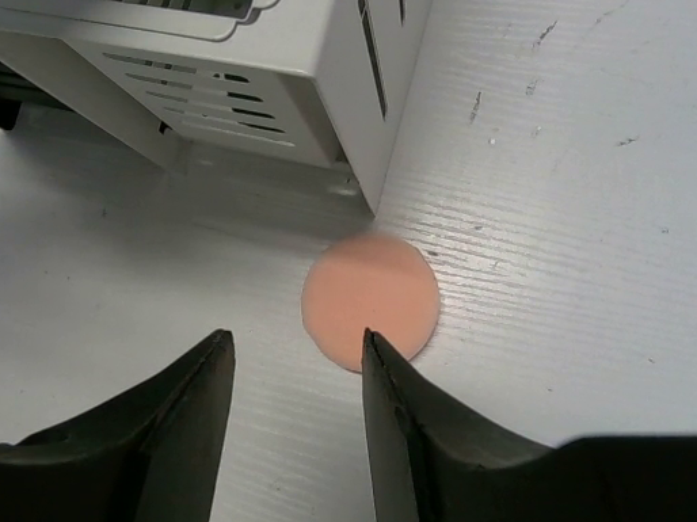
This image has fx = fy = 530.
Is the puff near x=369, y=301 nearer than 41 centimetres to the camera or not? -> yes
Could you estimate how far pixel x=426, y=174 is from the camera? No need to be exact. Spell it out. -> twenty-four centimetres
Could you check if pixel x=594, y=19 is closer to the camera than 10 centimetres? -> no
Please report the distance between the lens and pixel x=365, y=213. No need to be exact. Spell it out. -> twenty-four centimetres
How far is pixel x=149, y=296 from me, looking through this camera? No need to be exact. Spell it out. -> twenty-six centimetres
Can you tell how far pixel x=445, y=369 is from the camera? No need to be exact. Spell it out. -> twenty-three centimetres
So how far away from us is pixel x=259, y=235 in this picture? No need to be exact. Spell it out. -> twenty-five centimetres
